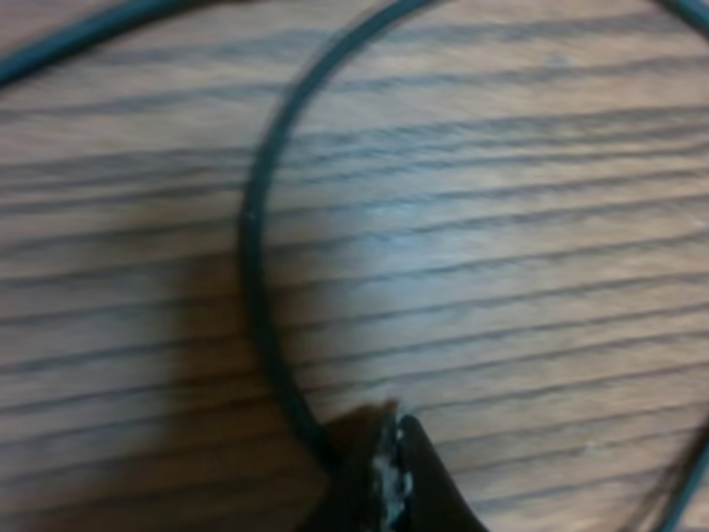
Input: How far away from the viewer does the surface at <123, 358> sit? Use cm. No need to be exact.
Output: In camera coordinates, the surface at <123, 358> has a depth of 9 cm.
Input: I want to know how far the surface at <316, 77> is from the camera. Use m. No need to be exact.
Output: The camera is separated from the surface at <316, 77> by 0.10 m.
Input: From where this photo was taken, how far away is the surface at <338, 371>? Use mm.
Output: Relative to the camera, the surface at <338, 371> sits at a depth of 97 mm.
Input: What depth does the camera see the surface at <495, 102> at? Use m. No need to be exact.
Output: The surface at <495, 102> has a depth from the camera of 0.10 m.
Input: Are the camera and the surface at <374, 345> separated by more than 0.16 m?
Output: No
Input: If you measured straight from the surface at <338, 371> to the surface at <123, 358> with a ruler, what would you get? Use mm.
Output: Taking depth into account, the surface at <338, 371> and the surface at <123, 358> are 40 mm apart.
